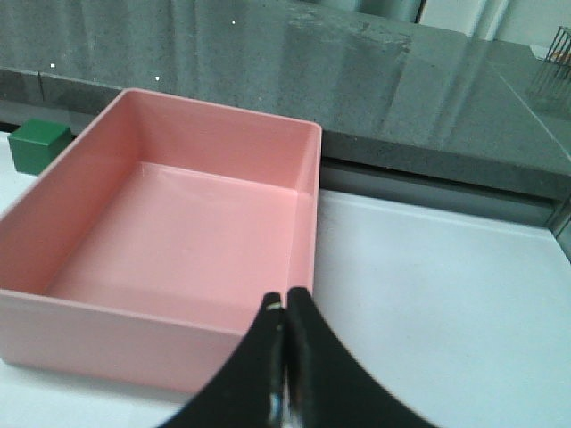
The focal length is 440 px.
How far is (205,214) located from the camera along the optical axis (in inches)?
20.53

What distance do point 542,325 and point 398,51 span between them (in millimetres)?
576

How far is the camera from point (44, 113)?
1.869 ft

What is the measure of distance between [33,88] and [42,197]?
0.24 metres

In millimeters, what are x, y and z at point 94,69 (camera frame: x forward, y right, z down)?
(569, -242, -172)

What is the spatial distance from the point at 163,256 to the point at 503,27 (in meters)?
1.01

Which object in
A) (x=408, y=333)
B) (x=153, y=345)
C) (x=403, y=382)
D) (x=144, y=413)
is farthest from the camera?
(x=408, y=333)

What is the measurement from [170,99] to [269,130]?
4.85 inches

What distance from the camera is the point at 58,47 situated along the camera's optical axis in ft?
1.98

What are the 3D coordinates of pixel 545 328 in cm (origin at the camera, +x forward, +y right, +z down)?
(47.7, 28.3, 13.4)

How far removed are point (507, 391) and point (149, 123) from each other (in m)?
0.48

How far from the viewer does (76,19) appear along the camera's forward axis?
0.70m

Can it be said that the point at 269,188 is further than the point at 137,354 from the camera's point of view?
Yes

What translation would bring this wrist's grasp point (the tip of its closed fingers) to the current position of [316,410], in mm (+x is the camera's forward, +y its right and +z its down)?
(-52, 2, -2)

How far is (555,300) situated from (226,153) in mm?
430

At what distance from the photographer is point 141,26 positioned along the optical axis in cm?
72.6

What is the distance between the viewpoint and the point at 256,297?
437mm

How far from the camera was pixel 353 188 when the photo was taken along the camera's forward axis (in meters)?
0.61

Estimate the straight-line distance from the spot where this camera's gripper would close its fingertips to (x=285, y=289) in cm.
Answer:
34.0

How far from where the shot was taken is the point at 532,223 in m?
0.62

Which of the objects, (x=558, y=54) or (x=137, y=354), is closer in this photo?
(x=137, y=354)

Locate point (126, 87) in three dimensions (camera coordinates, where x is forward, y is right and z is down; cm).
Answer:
(54.6, -19.3, -14.3)

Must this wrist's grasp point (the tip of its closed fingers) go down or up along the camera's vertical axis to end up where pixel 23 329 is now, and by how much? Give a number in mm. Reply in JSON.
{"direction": "down", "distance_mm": 54}

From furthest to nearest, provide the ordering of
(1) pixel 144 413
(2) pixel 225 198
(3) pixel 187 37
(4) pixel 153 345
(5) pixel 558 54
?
(5) pixel 558 54
(3) pixel 187 37
(2) pixel 225 198
(1) pixel 144 413
(4) pixel 153 345

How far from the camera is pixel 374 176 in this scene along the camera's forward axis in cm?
59.2

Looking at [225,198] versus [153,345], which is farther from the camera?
[225,198]

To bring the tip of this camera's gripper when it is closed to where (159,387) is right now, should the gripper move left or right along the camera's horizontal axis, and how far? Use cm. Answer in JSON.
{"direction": "left", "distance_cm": 9.8}
